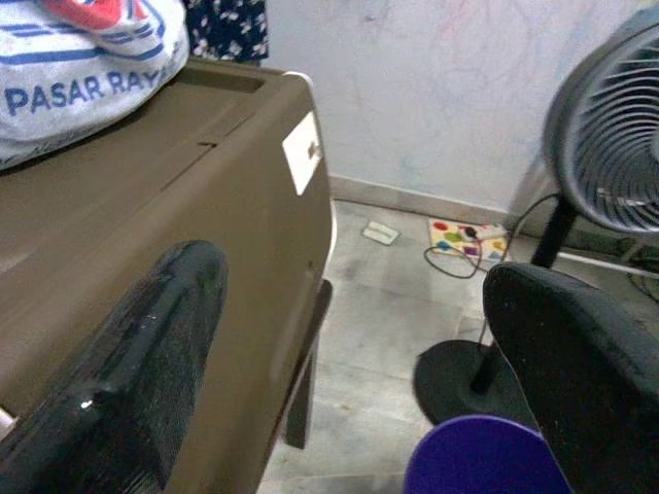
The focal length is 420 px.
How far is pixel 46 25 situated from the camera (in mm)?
242

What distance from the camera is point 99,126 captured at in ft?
0.944

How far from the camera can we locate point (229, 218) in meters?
0.250

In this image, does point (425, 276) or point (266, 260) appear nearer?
point (266, 260)

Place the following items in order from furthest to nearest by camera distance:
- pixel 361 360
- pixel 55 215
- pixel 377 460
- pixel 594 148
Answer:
pixel 361 360
pixel 377 460
pixel 594 148
pixel 55 215

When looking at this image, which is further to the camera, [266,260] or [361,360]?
[361,360]

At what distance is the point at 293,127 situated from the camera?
361 mm

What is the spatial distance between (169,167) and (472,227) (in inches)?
53.07

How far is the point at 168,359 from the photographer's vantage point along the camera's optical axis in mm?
67

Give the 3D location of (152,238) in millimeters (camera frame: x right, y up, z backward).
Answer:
(-82, 4, -192)

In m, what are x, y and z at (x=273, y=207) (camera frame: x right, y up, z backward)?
(-0.043, 0.029, -0.312)

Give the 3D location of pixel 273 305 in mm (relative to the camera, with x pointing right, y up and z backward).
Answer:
(-43, -43, -312)

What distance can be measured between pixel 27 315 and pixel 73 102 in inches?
6.63

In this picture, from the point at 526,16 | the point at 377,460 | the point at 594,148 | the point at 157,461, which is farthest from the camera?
the point at 526,16

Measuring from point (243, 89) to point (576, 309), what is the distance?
379 millimetres

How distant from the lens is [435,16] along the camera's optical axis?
1.197 meters

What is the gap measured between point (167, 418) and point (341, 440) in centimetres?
86.3

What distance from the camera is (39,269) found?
0.175 meters

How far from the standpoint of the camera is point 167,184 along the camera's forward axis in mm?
225

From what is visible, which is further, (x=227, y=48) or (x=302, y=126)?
(x=227, y=48)

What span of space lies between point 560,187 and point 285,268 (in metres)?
0.404

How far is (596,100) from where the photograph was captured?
486 millimetres

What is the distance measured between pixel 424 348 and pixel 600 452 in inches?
40.14
